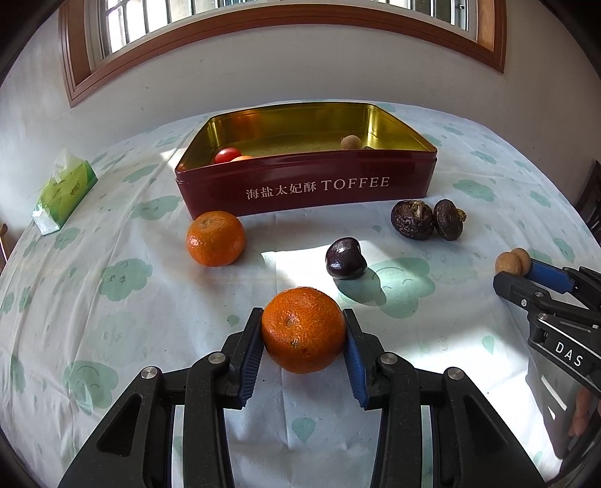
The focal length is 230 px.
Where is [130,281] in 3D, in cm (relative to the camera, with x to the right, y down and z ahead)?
(-14.1, 2.2, 15.1)

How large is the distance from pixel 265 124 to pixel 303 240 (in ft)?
0.714

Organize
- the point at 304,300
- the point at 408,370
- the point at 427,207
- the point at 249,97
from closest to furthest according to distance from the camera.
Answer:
the point at 408,370 → the point at 304,300 → the point at 427,207 → the point at 249,97

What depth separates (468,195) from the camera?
0.209 meters

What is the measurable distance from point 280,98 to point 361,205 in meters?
0.531

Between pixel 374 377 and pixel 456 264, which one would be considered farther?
pixel 456 264

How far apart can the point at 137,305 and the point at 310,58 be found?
2.161 ft

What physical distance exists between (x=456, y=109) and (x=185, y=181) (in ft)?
2.736

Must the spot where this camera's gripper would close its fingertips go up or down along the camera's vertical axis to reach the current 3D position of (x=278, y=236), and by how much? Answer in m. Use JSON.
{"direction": "up", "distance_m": 0.048}

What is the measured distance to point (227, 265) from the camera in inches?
6.22

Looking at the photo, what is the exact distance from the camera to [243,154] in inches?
10.79

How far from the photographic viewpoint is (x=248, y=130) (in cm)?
29.2

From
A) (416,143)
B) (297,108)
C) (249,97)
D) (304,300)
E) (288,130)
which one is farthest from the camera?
(249,97)

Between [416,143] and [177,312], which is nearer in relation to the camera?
[177,312]

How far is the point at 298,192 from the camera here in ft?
0.604

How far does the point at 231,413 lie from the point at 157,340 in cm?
6.8

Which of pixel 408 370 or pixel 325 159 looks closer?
pixel 408 370

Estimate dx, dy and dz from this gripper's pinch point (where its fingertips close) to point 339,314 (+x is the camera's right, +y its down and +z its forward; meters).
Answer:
(0.017, -0.007, -0.028)

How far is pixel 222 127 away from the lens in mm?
278

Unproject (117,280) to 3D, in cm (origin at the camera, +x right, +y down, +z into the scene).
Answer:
(-15.9, 2.3, 15.1)

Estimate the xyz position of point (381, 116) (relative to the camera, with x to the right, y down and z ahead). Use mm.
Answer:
(107, -188, 261)

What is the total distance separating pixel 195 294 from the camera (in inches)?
5.64

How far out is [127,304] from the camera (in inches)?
5.39

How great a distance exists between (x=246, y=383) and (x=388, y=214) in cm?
17.1

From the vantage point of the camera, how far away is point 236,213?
0.190 meters

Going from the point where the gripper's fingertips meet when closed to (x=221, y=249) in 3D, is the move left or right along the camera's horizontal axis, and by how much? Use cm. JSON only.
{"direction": "left", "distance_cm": 5.2}

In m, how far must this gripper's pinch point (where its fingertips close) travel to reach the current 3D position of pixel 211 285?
0.065
